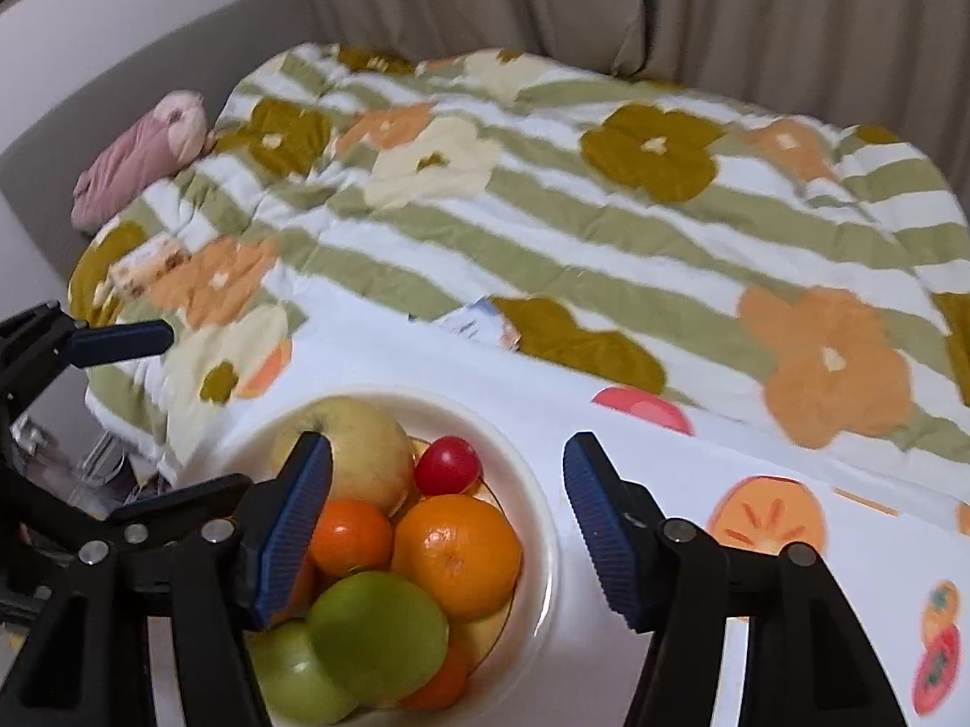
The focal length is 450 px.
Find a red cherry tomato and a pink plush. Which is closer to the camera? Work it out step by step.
Red cherry tomato: at (448, 465), depth ≈ 21.3 cm
Pink plush: at (142, 155), depth ≈ 74.7 cm
Comparison: 21.3 < 74.7
Closer to the camera: red cherry tomato
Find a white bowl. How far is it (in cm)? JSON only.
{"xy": [533, 521], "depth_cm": 18.7}
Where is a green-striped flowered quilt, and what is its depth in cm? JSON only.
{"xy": [589, 235], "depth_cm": 61.0}
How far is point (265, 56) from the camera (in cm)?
107.3
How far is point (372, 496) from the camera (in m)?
0.19
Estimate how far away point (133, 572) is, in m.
0.07
